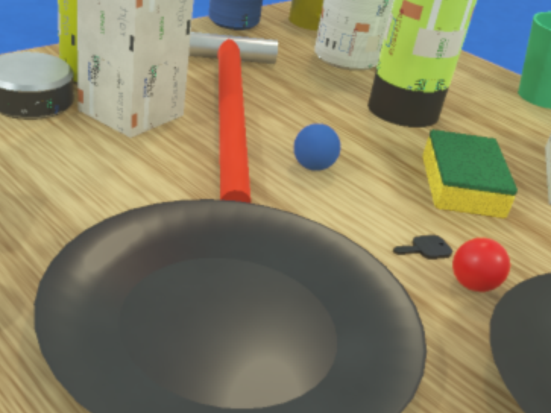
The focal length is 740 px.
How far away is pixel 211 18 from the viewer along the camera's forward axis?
95.0 cm

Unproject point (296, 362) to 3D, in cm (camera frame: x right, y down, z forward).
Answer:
(1.3, 9.8, 46.1)

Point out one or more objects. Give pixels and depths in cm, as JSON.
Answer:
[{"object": "sponge", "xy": [468, 173], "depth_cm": 64.9}, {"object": "ball", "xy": [316, 146], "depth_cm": 64.8}]

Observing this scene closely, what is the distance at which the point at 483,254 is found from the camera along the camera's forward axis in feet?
1.761

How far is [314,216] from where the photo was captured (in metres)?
0.613

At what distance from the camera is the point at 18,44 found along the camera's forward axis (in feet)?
8.810

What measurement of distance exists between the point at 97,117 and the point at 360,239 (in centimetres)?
27.9

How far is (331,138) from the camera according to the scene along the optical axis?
2.141 feet

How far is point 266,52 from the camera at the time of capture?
0.854m

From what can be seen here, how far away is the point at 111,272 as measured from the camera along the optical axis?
49.6cm

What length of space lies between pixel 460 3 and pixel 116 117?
1.103 feet

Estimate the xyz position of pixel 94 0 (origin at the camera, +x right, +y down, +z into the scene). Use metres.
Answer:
(-0.156, -0.178, 0.638)

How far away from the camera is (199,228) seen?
551 millimetres
